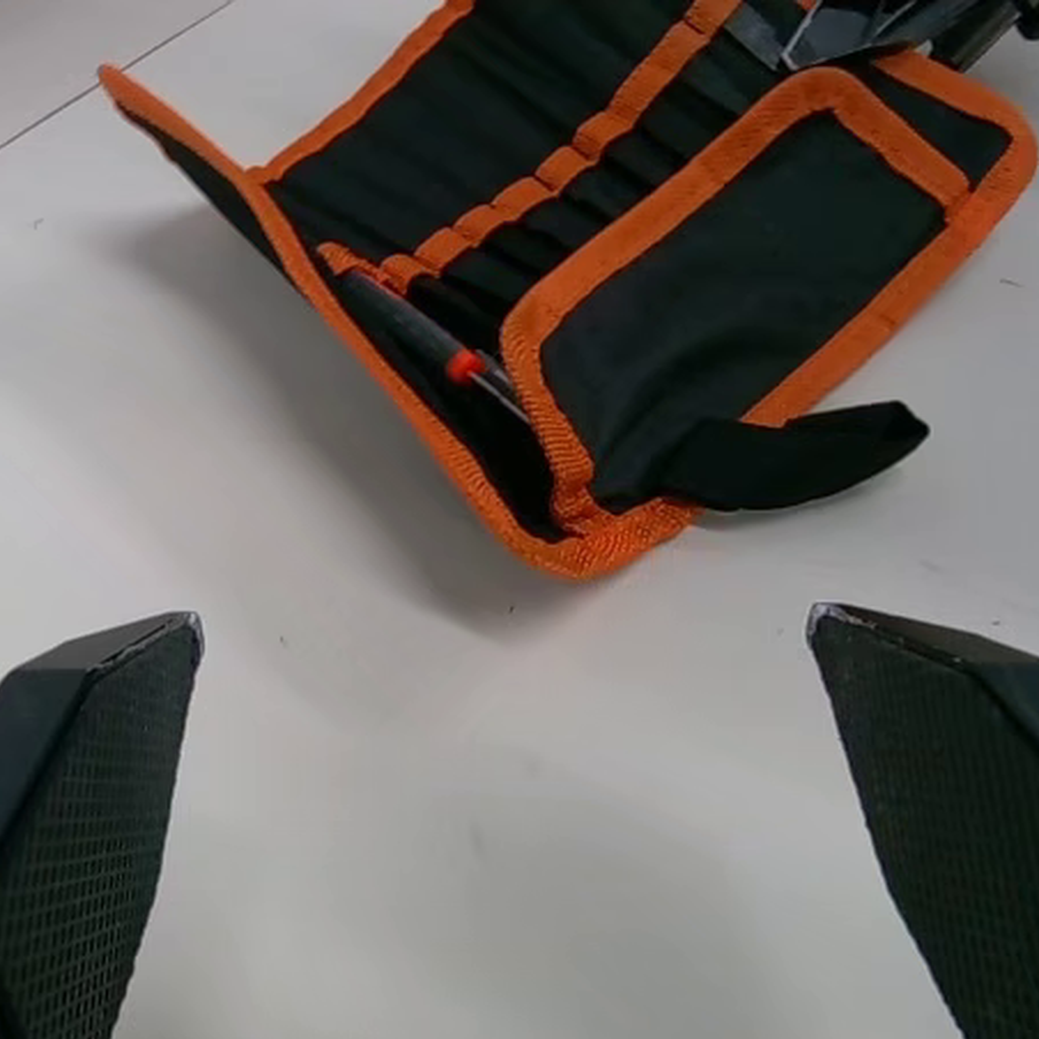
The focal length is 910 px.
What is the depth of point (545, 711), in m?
0.163
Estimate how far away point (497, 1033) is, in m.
0.126
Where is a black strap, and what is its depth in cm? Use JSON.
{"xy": [729, 465], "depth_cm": 18.9}
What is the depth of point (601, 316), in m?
0.198
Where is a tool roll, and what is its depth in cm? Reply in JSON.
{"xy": [672, 231], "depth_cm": 21.3}
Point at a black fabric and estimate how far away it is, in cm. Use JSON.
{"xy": [764, 274], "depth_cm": 21.2}
